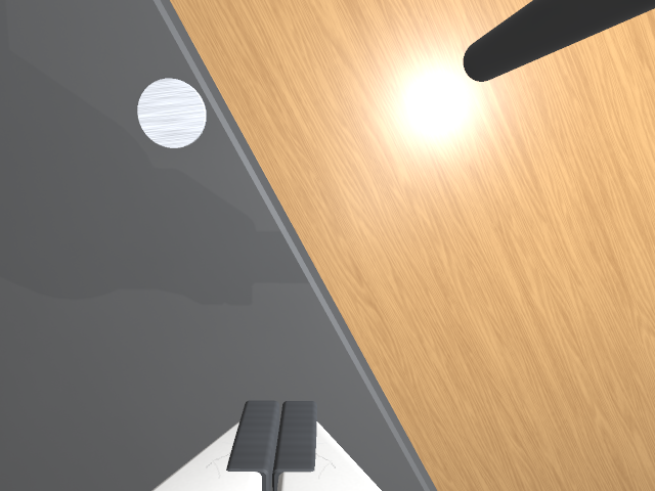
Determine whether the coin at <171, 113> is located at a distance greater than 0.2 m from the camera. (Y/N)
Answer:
N.
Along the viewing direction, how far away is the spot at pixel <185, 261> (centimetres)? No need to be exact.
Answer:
Maybe 18 cm.
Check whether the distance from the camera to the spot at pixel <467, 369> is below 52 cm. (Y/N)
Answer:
N.
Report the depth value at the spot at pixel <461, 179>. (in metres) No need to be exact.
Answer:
The camera is 1.05 m from the spot at pixel <461, 179>.
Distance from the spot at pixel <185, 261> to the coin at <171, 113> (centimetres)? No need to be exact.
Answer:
The distance is about 6 cm.
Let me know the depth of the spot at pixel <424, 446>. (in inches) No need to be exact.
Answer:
About 47 in from the camera.
